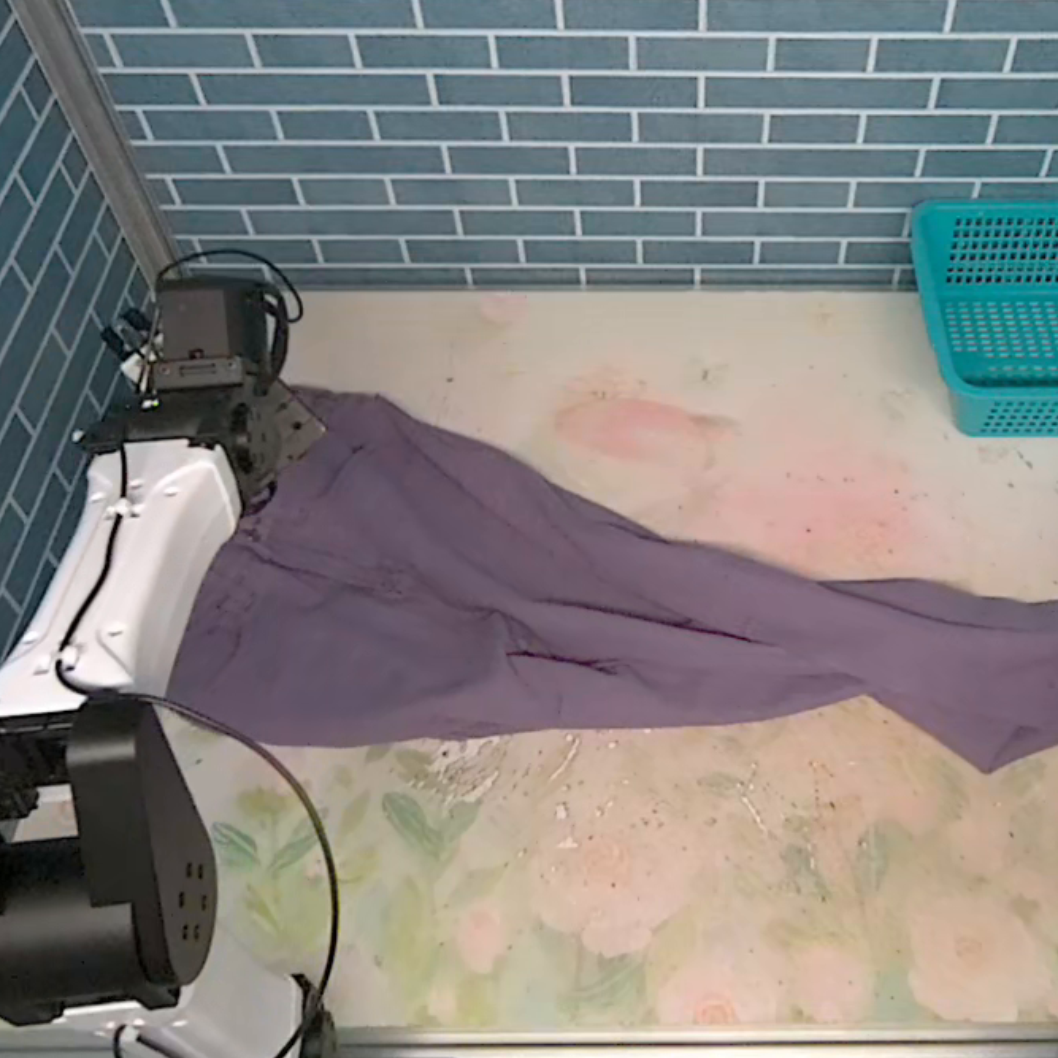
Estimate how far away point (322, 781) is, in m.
0.901
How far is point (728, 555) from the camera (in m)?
1.014
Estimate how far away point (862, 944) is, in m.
0.825
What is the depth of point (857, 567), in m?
1.027
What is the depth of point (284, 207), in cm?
119.6
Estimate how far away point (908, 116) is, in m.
1.102
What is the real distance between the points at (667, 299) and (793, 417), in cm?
20.7
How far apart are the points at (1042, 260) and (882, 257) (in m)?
0.165
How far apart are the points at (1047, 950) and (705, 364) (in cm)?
59.5
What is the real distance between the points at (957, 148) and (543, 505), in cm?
52.2
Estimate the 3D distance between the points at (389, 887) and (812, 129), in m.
0.749
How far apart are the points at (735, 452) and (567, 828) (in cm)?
38.7
